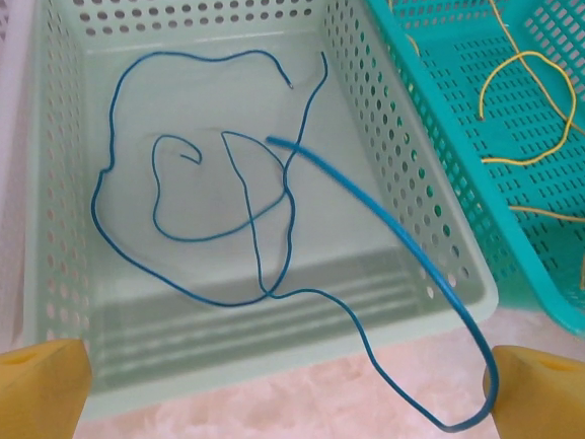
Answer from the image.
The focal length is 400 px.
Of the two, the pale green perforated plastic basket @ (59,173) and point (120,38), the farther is point (120,38).
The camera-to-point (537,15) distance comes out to 42cm.
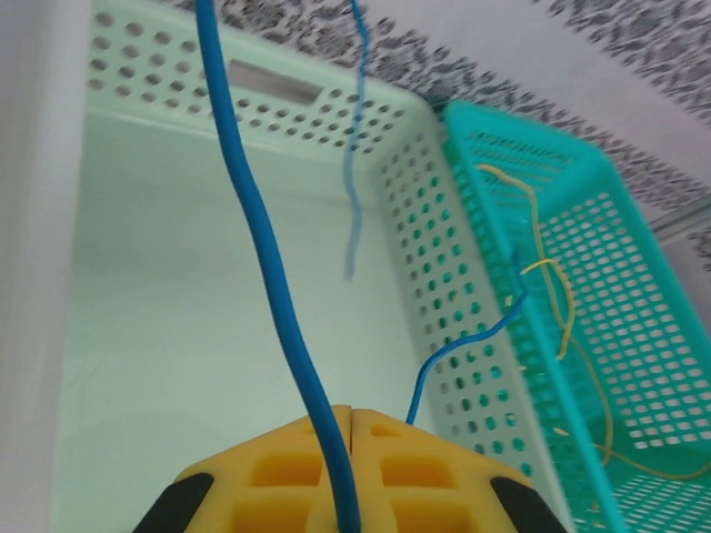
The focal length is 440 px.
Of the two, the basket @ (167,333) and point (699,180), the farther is point (699,180).
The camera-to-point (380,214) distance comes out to 38cm.
